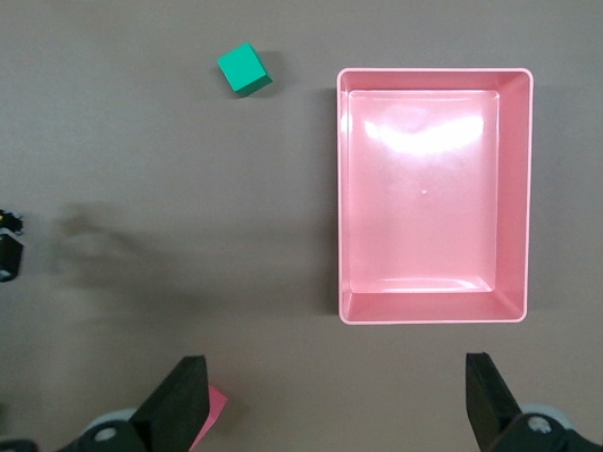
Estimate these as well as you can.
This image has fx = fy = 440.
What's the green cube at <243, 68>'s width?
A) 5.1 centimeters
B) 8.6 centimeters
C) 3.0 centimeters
A

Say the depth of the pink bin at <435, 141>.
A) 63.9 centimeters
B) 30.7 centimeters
A

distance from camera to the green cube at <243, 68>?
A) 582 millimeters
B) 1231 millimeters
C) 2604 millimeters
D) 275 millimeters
A

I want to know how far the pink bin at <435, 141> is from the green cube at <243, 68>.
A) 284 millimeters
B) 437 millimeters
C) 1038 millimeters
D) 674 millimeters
A

